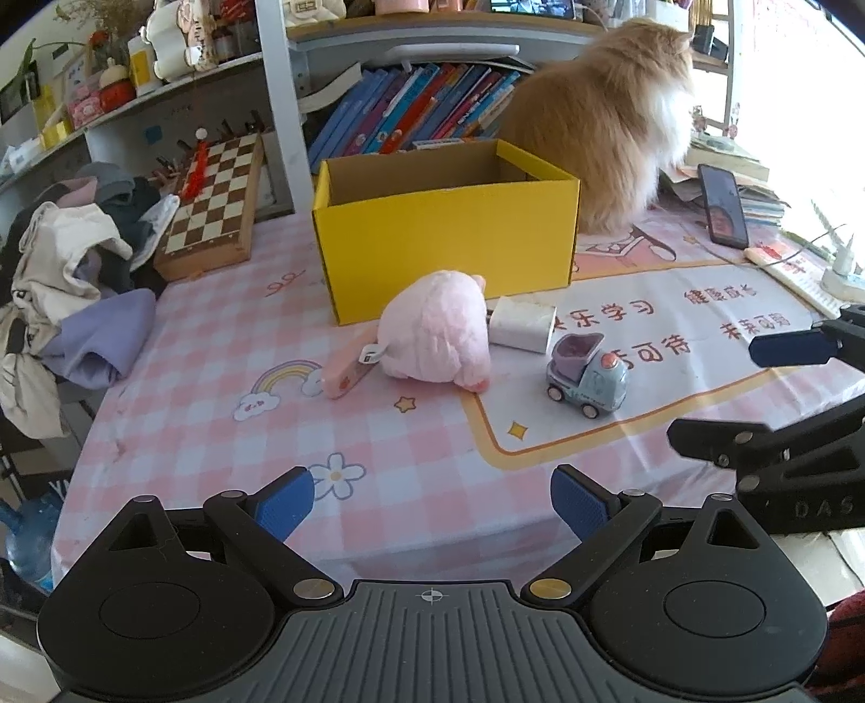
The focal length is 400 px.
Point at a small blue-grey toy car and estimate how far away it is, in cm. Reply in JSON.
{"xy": [590, 379], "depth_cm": 25.8}
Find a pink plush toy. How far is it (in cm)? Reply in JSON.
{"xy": [433, 325], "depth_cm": 25.7}
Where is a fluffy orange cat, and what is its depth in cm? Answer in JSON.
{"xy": [608, 115], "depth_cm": 41.4}
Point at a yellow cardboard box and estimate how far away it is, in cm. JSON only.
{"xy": [485, 208], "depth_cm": 31.7}
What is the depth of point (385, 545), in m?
0.216
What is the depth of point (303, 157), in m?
0.569
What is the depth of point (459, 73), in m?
0.581
